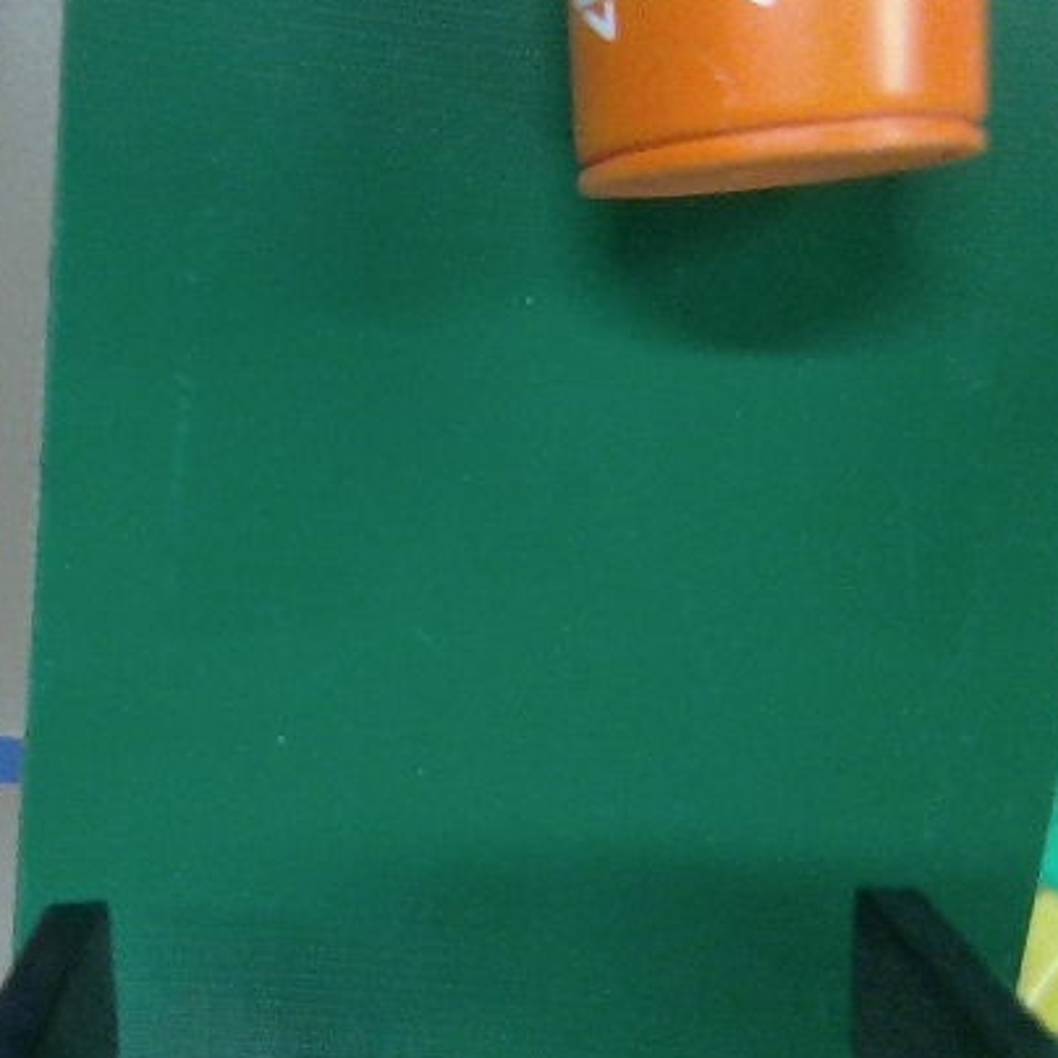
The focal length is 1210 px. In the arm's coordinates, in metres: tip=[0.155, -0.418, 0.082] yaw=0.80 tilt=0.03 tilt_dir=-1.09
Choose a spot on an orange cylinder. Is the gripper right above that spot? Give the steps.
Orange cylinder: at (779, 11)
Spot straight below the gripper: (469, 870)
Offset right in the image: about 0.031 m
Offset up in the image: about 0.111 m
Image right, in the arm's axes = (cos(yaw), sin(yaw)) = (cos(0.80), sin(0.80)) = (0.697, 0.717)
Image up, in the arm's axes = (-sin(yaw), cos(yaw)) = (-0.717, 0.697)
Move = offset right * image right + offset up * image up = 0.031 * (0.697, 0.717) + 0.111 * (-0.717, 0.697) = (-0.058, 0.100) m
New position = tip + move = (0.155, -0.418) + (-0.058, 0.100) = (0.097, -0.318) m
Length of the move = sqrt((-0.058)^2 + 0.100^2) = 0.116 m
Lined up (within 0.02 m)? 0.116 >= 0.02, so no
